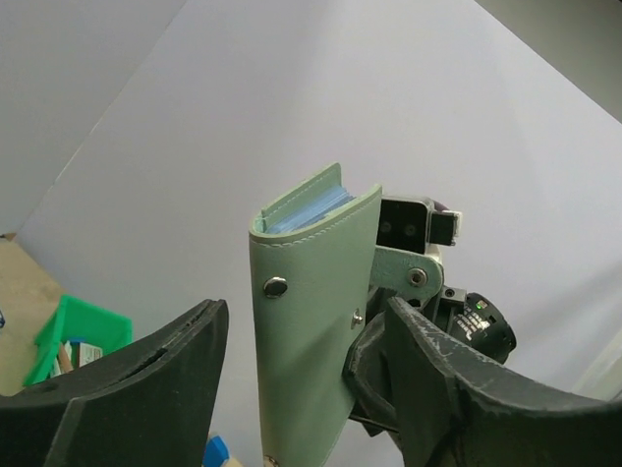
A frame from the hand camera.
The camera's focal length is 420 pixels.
How far away does the spot at (292, 257) sit from the point where this was shot?
[A] 264 mm
[B] 116 mm
[C] 398 mm
[D] 175 mm
[B] 116 mm
Is the spot at (225, 224) more remote from the camera than the holder at (311, 321)?
[A] No
[B] Yes
[B] Yes
Depth estimate for the spot at (415, 88), please.
[A] 763 mm
[B] 509 mm
[A] 763 mm
Find out if the spot at (541, 356) is farther than 490 mm from the camera
[A] Yes
[B] No
[A] Yes
Verify: the spot at (201, 187) has smaller depth from the camera than the spot at (413, 322).
[A] Yes
[B] No
[B] No
what depth is the spot at (540, 232) at
[A] 1245 mm
[B] 740 mm
[B] 740 mm
dist the spot at (292, 257) to the spot at (201, 187)?
[A] 175 mm
[B] 358 mm
[C] 733 mm
[D] 1503 mm
[C] 733 mm
need distance the spot at (415, 88) to the holder at (311, 321)
[A] 310 mm
[B] 473 mm
[C] 721 mm
[D] 1100 mm
[C] 721 mm
